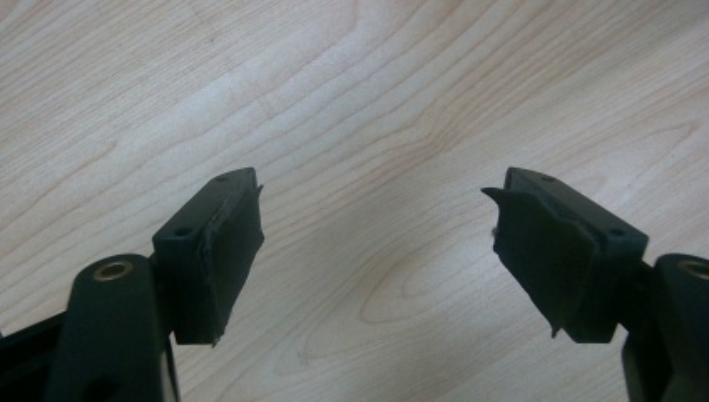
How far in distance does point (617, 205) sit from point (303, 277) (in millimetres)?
146

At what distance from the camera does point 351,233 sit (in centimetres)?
16.5

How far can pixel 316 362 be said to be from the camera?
16.2cm

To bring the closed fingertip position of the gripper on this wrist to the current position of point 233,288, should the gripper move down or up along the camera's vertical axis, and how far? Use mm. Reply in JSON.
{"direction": "down", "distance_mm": 26}

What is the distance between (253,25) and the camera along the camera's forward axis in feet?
0.567

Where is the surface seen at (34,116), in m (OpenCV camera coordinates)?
(-0.154, -0.041, 0.173)

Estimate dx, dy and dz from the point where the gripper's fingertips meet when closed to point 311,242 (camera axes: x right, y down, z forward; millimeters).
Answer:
(-24, 23, 58)

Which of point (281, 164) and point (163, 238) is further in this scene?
point (281, 164)

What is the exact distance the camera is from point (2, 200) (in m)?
0.171

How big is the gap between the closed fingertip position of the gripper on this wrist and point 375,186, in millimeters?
58

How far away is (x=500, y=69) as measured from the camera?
16.8cm

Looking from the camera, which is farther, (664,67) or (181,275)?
(664,67)

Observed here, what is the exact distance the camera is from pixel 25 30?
17.6 centimetres

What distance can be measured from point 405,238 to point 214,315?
10.1 centimetres

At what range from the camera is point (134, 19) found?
6.88 inches

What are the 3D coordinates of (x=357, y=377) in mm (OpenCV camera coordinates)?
(1, 78, 161)

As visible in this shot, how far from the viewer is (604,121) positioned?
0.165 m

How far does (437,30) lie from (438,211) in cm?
8.5

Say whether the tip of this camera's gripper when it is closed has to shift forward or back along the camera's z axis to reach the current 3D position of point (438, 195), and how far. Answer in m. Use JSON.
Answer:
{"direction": "forward", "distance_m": 0.057}

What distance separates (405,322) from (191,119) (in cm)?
13.6

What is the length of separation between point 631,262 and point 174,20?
201 millimetres

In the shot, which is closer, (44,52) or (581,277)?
(581,277)

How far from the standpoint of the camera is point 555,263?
0.083 metres

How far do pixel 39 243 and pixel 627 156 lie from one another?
27.6 cm

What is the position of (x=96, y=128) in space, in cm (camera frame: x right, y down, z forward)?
(-12.4, -3.5, 17.2)
